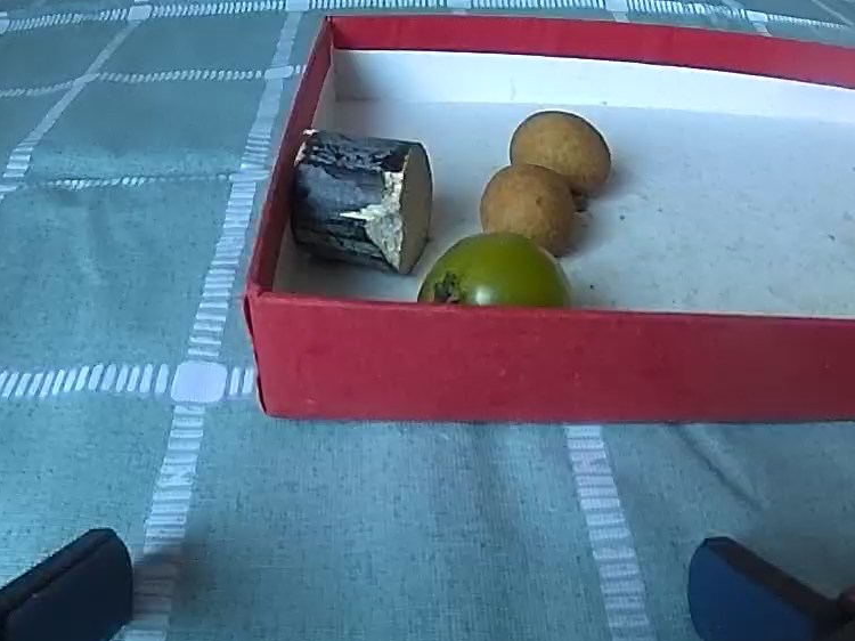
The green fruit at (494, 273), length end to end in centimeters? Answer in JSON.
Answer:
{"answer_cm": 2.9}
Give me the range from the camera to the red tray at (756, 365). [centimeters] Answer in JSON.
Answer:
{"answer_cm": 17.4}
